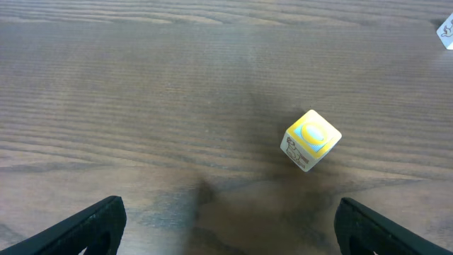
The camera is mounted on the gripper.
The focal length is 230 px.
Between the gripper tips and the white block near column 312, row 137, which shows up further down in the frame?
the gripper tips
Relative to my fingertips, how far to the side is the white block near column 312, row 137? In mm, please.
61 right
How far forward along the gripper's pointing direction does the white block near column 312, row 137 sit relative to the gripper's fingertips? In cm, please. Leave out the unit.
7.4
